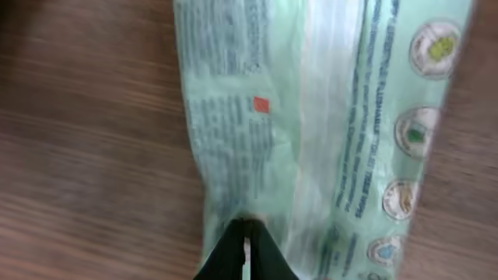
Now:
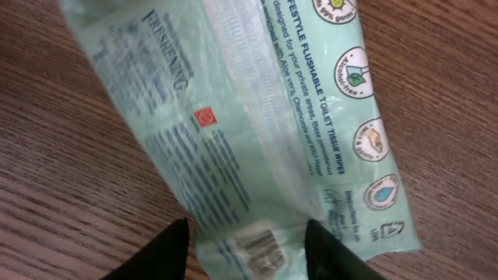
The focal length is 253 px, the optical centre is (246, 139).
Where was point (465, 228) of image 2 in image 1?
out of view
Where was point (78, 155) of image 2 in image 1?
[128, 186]
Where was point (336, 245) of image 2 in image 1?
on the gripper
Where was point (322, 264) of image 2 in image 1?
on the gripper
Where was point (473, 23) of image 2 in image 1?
out of view
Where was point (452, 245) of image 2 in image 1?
out of view
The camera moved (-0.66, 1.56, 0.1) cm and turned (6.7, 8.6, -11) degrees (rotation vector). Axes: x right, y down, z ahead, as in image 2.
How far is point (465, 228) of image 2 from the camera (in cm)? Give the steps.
In image 1: out of view, so can't triangulate
Depth ≈ 10.5 cm
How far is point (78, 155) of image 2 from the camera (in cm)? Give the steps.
In image 1: (128, 186)
Lens distortion: small
Without the rotation = (128, 186) rotated by (-6.7, -8.6, 11) degrees = (63, 193)
Shift in y = 193 - 155 = 38 px
Pixels from centre = 193 - 139 = 54 px
Depth = (focal length * move down - pixels from centre * move ahead) / shift = (253 * 1.56 - 54 * 0.1) / 38 = (394.68 - 5.4) / 38 = 389.28 / 38 = 10.2 cm
